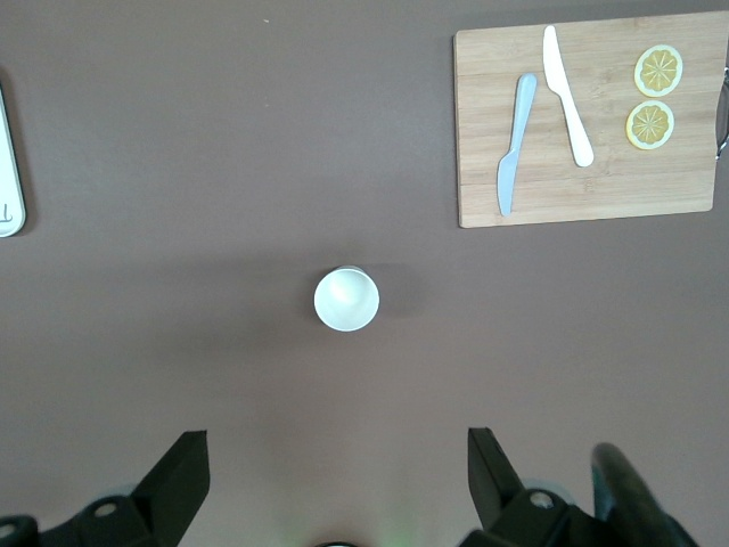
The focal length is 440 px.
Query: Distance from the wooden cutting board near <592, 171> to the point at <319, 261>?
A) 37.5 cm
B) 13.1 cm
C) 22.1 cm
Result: A) 37.5 cm
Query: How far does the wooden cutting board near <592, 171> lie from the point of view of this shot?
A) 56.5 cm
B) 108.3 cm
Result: A) 56.5 cm
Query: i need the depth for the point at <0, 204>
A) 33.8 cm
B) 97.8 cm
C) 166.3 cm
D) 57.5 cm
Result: D) 57.5 cm
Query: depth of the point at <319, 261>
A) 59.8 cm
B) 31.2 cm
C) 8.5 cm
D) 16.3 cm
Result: A) 59.8 cm
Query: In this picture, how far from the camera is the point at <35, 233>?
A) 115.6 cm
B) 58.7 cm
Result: B) 58.7 cm
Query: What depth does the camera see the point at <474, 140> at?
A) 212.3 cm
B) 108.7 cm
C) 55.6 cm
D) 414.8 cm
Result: C) 55.6 cm
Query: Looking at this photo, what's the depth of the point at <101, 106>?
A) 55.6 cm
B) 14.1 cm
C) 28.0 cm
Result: A) 55.6 cm
